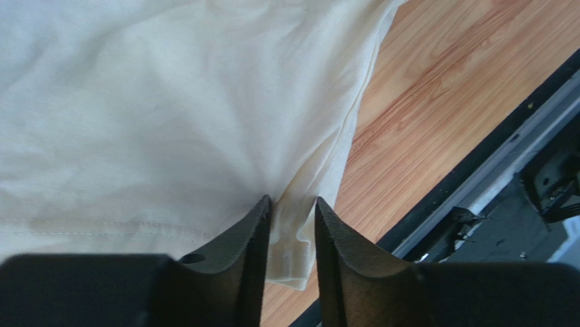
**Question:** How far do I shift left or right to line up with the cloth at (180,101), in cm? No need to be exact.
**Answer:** 5 centimetres to the left

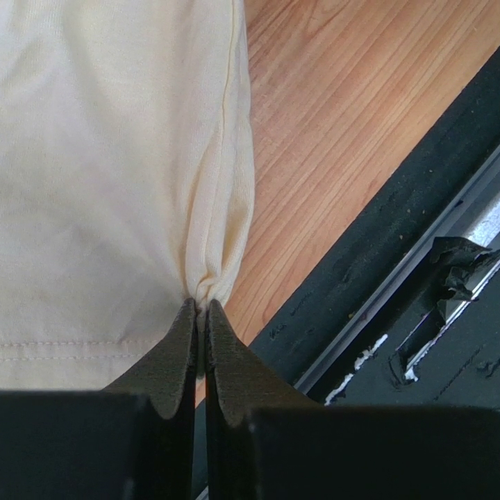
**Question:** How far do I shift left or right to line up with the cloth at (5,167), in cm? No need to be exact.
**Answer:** 6 centimetres to the left

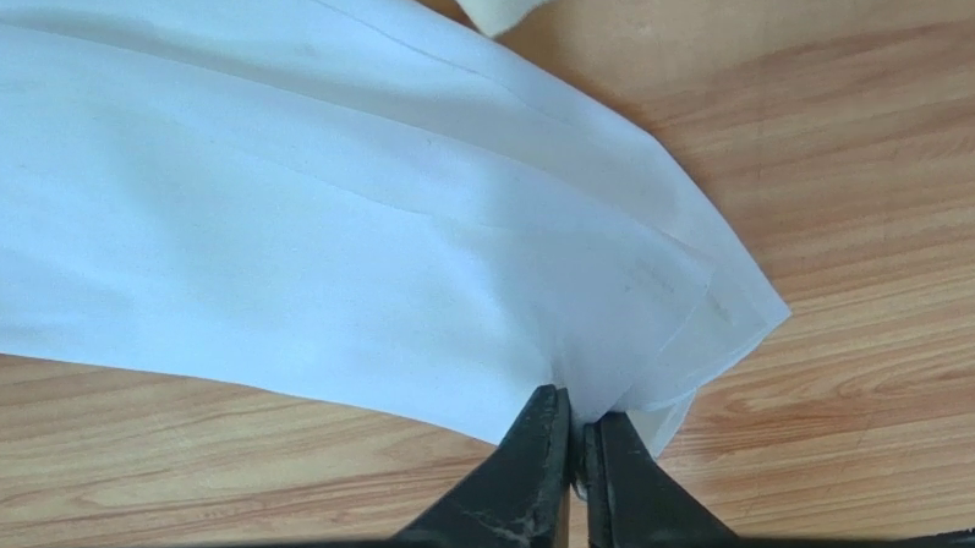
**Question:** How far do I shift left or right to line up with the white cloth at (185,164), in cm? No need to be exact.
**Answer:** 7 centimetres to the left

